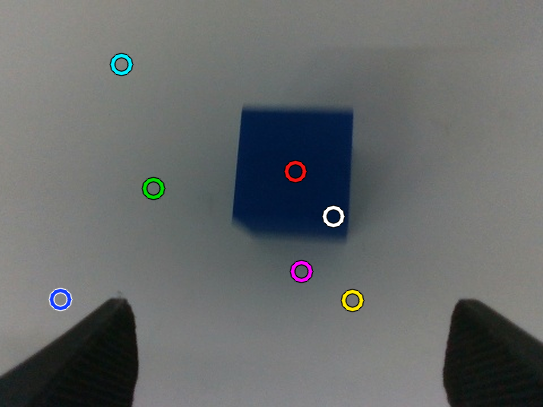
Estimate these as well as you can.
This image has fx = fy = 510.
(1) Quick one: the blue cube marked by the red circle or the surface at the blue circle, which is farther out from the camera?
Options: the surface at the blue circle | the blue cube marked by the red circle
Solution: the surface at the blue circle
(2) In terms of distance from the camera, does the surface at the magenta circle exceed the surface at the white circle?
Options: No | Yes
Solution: Yes
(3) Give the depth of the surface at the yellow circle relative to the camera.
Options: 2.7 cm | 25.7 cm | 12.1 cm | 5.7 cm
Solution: 25.7 cm
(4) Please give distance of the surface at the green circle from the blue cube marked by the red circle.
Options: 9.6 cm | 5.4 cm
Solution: 9.6 cm
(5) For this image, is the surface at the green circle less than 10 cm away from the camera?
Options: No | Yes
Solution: No
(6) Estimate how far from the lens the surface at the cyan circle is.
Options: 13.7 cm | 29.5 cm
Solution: 29.5 cm
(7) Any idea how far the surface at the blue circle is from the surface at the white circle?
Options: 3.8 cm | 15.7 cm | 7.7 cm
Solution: 15.7 cm
